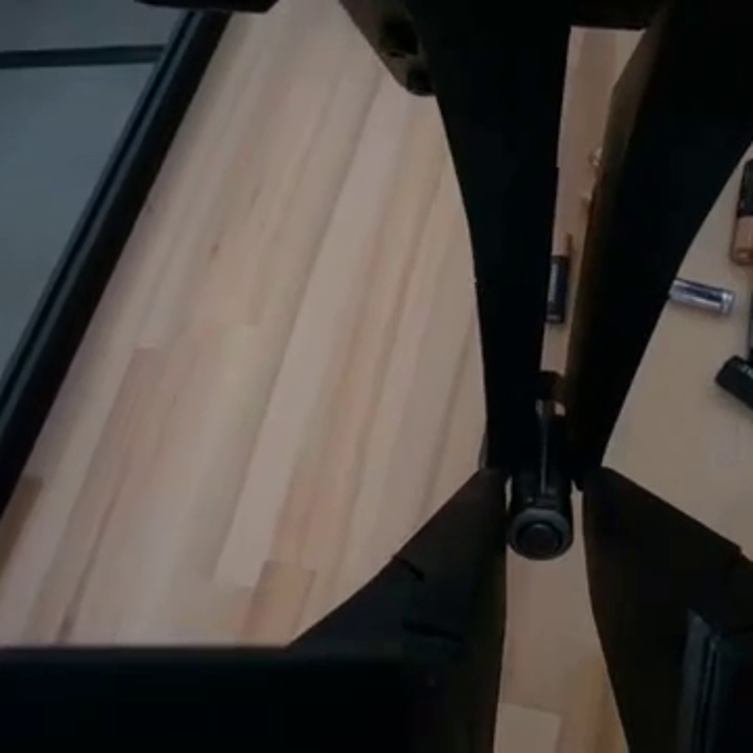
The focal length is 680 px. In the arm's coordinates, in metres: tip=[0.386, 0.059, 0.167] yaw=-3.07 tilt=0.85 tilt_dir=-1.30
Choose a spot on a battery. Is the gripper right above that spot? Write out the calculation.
Battery: pixel (536, 513)
Where the gripper would land: (536, 500)
Gap right in the picture ≈ 0.002 m
Gap up in the picture ≈ -0.004 m
Picture right, in the arm's axes = (cos(yaw), sin(yaw)) = (cos(-3.07), sin(-3.07)) = (-0.997, -0.072)
Picture up, in the arm's axes = (-sin(yaw), cos(yaw)) = (0.072, -0.997)
Move = gap right × picture right + gap up × picture up = 0.002 × (-0.997, -0.072) + (-0.004) × (0.072, -0.997) = (-0.002, 0.004) m
Goal = tip + move = (0.386, 0.059) + (-0.002, 0.004) = (0.384, 0.063) m
Length of the move = √((-0.002)² + 0.004²) = 0.004 m
Lined up (within 0.02 m)? 0.004 < 0.02, so yes
